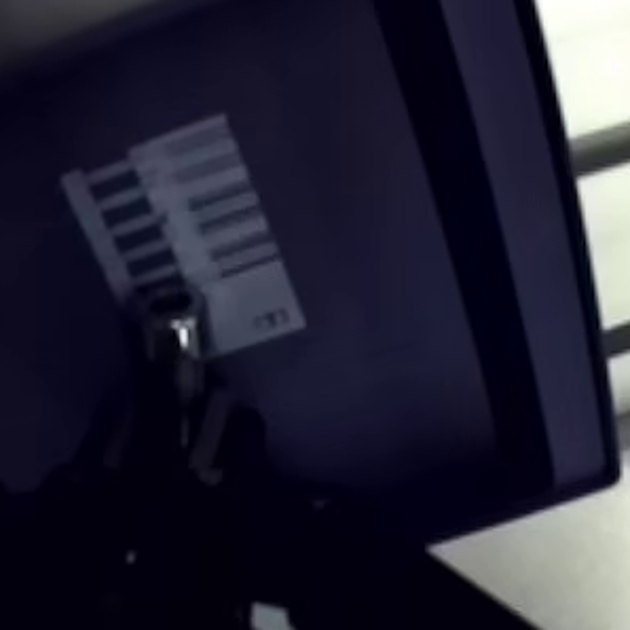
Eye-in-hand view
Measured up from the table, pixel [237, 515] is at 56mm.
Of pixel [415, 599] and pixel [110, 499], pixel [415, 599] is higher.
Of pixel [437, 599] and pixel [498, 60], pixel [498, 60] is lower.
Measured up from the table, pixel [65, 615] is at 83mm.
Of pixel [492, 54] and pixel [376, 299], pixel [376, 299] is lower.
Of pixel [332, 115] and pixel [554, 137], pixel [554, 137] is higher.
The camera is 153mm above the table.
